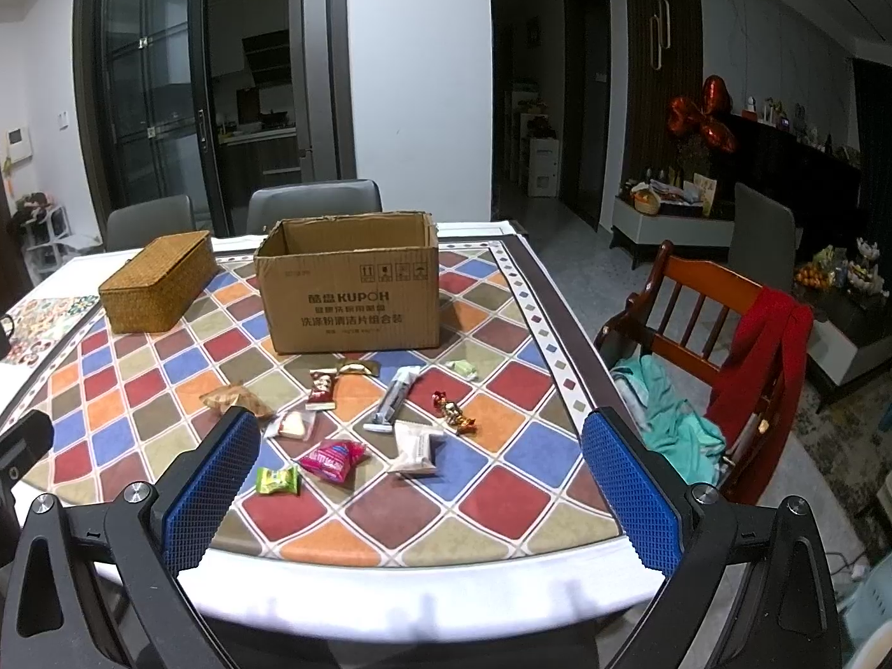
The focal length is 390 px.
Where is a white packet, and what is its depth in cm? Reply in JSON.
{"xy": [416, 449], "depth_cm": 35.4}
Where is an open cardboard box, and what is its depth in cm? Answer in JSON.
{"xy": [352, 287], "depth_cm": 47.6}
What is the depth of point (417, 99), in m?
1.491
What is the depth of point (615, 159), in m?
2.450
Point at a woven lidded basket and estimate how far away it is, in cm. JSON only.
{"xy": [158, 281], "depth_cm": 55.5}
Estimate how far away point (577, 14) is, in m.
2.601
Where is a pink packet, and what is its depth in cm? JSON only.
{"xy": [331, 459], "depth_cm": 33.5}
